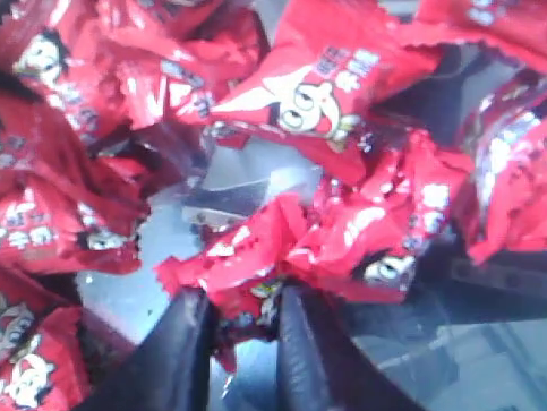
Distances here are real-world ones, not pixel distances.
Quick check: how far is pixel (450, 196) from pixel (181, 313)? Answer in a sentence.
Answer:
It comes to 2 in.
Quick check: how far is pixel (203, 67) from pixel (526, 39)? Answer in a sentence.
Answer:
It comes to 2 in.
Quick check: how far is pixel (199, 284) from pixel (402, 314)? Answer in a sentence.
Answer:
It comes to 2 in.
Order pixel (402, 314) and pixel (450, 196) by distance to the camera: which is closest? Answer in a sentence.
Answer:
Pixel (450, 196) is nearer the lens.
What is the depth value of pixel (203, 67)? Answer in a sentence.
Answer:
Its depth is about 4 in.
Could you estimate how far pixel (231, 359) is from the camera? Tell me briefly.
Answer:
Depth: 4 in.
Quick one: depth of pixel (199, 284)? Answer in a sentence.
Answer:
Pixel (199, 284) sits about 4 in away.
